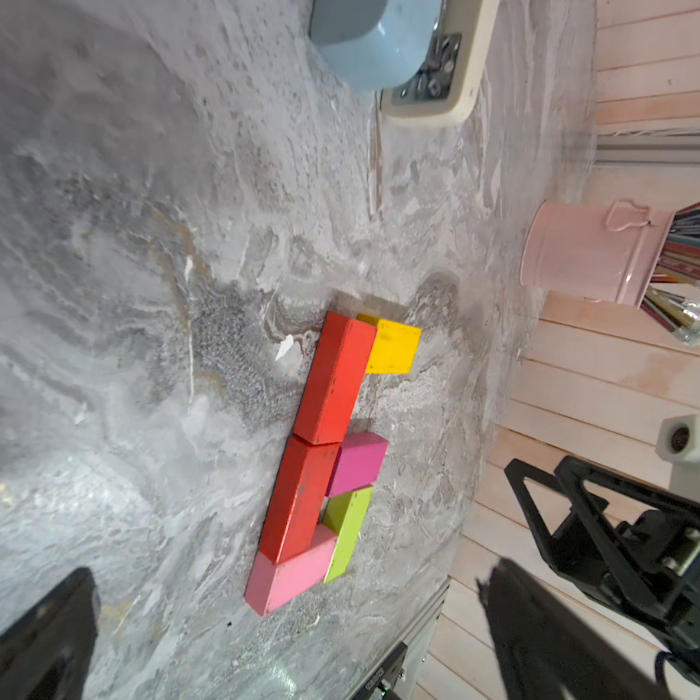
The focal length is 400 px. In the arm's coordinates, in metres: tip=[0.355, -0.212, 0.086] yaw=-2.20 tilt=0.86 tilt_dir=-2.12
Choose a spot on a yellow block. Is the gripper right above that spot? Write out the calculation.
Yellow block: at (395, 342)
Spot straight below the gripper: (143, 456)
Gap right in the picture ~ 0.149 m
Gap up in the picture ~ -0.001 m
Picture right, in the arm's axes = (cos(yaw), sin(yaw)) = (cos(-2.20), sin(-2.20)) = (-0.589, -0.808)
Picture up, in the arm's axes = (-sin(yaw), cos(yaw)) = (0.808, -0.589)
Move = gap right * picture right + gap up * picture up = 0.149 * (-0.589, -0.808) + (-0.001) * (0.808, -0.589) = (-0.089, -0.120) m
New position = tip + move = (0.355, -0.212) + (-0.089, -0.120) = (0.266, -0.332) m
Length of the move = sqrt((-0.089)**2 + (-0.120)**2) = 0.149 m
Lined up (within 0.02 m)? 0.149 >= 0.02, so no
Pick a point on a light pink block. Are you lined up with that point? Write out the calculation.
Light pink block: at (277, 583)
Spot straight below the gripper: (143, 456)
Gap right in the picture ~ 0.050 m
Gap up in the picture ~ -0.095 m
Picture right, in the arm's axes = (cos(yaw), sin(yaw)) = (cos(-2.20), sin(-2.20)) = (-0.589, -0.808)
Picture up, in the arm's axes = (-sin(yaw), cos(yaw)) = (0.808, -0.589)
Move = gap right * picture right + gap up * picture up = 0.050 * (-0.589, -0.808) + (-0.095) * (0.808, -0.589) = (-0.106, 0.016) m
New position = tip + move = (0.355, -0.212) + (-0.106, 0.016) = (0.249, -0.196) m
Length of the move = sqrt((-0.106)**2 + 0.016**2) = 0.107 m
Lined up (within 0.02 m)? 0.107 >= 0.02, so no
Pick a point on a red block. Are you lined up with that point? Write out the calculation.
Red block: at (344, 347)
Spot straight below the gripper: (143, 456)
Gap right in the picture ~ 0.095 m
Gap up in the picture ~ 0.012 m
Picture right, in the arm's axes = (cos(yaw), sin(yaw)) = (cos(-2.20), sin(-2.20)) = (-0.589, -0.808)
Picture up, in the arm's axes = (-sin(yaw), cos(yaw)) = (0.808, -0.589)
Move = gap right * picture right + gap up * picture up = 0.095 * (-0.589, -0.808) + 0.012 * (0.808, -0.589) = (-0.046, -0.084) m
New position = tip + move = (0.355, -0.212) + (-0.046, -0.084) = (0.309, -0.296) m
Length of the move = sqrt((-0.046)**2 + (-0.084)**2) = 0.096 m
Lined up (within 0.02 m)? 0.096 >= 0.02, so no
